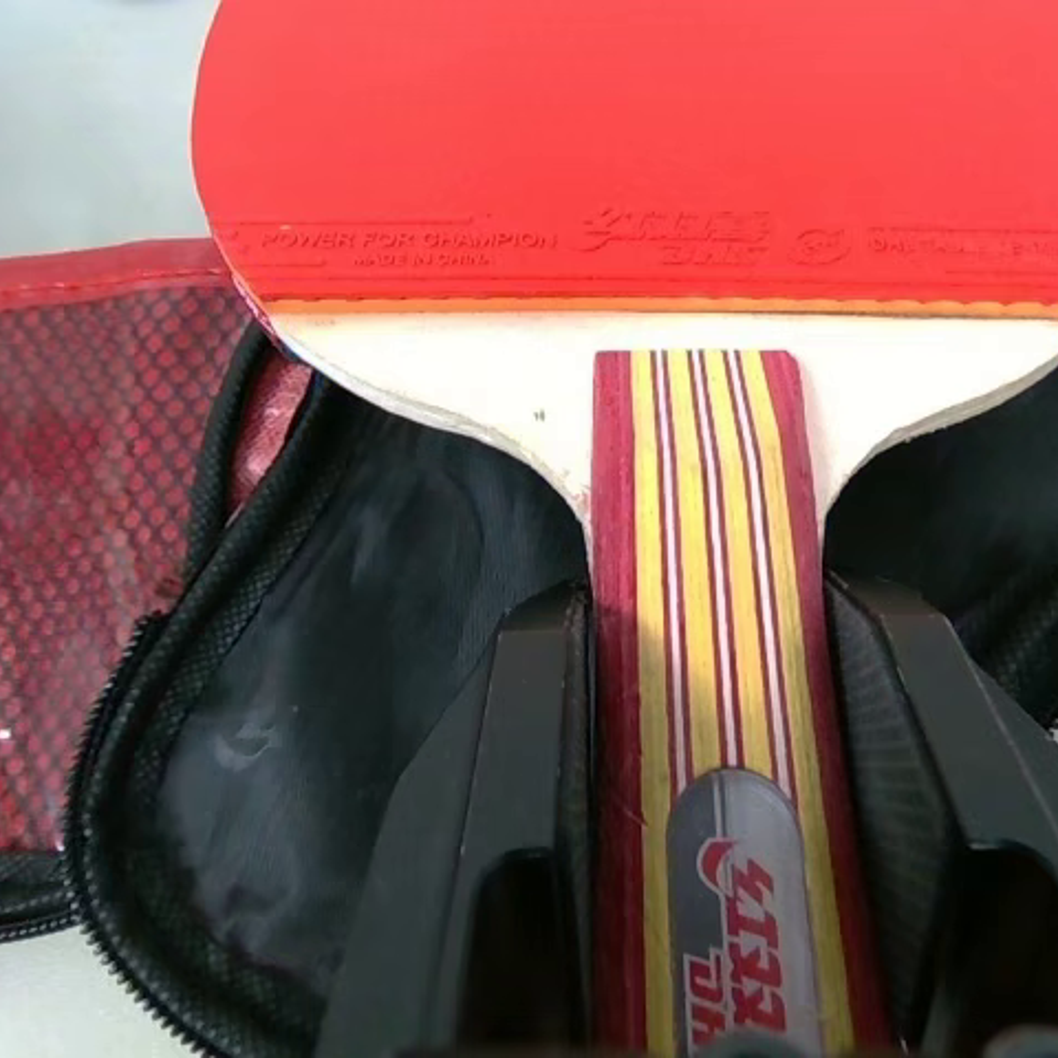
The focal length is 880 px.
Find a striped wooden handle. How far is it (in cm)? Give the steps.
Position in the image: (708, 662)
Endpoints: (601, 705), (835, 698)
Apparent size = sqrt((835 - 601)^2 + (705 - 698)^2) = 234 px
True size ≈ 2.2 cm
Depth = focal length * true size / apparent size = 880 * 2.2 / 234 = 8.3 cm
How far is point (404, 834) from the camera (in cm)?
6.0
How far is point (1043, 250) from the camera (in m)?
0.118
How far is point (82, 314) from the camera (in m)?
0.174
